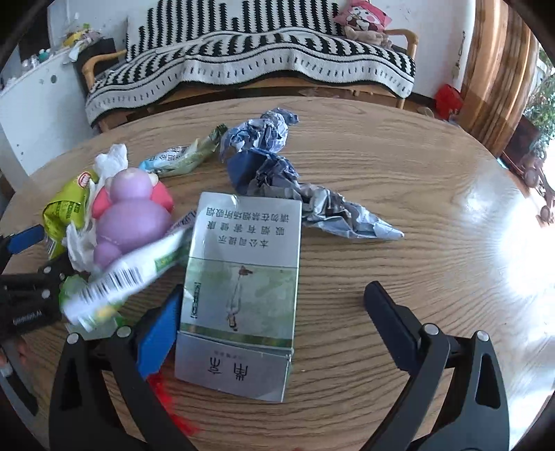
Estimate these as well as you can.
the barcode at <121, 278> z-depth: 8 centimeters
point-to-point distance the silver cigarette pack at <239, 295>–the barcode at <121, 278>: 6 centimeters
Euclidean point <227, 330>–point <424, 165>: 24 centimeters
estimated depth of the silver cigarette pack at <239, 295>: 9 centimeters
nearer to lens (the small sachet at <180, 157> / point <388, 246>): point <388, 246>
